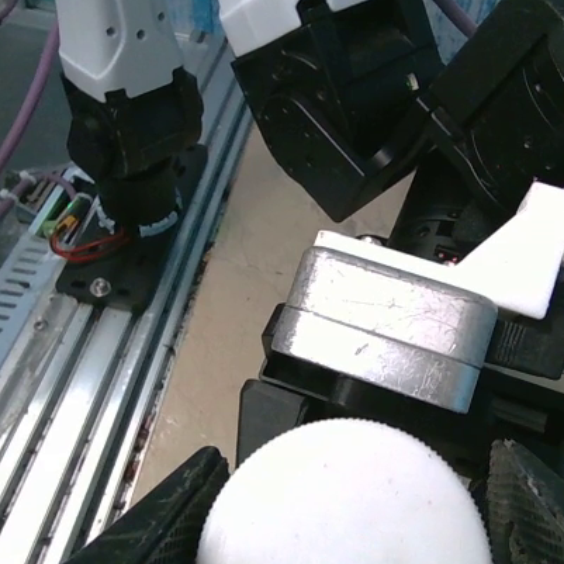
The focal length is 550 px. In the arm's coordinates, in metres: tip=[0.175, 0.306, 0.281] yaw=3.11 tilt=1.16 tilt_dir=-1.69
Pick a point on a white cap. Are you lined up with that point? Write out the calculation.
White cap: pixel (339, 543)
Where the gripper would land if it went straight down: (360, 472)
Error right in the picture ≈ -0.006 m
Error up in the picture ≈ -0.016 m
Picture right, in the arm's axes = (cos(yaw), sin(yaw)) = (cos(3.11), sin(3.11)) = (-1.000, 0.032)
Picture up, in the arm's axes = (-sin(yaw), cos(yaw)) = (-0.032, -1.000)
Move = error right × picture right + error up × picture up = -0.006 × (-1.000, 0.032) + (-0.016) × (-0.032, -1.000) = (0.007, 0.016) m
Goal = tip + move = (0.175, 0.306) + (0.007, 0.016) = (0.182, 0.322) m
Length of the move = √(0.007² + 0.016²) = 0.017 m
Lined up (within 0.02 m)? 0.017 < 0.02, so yes
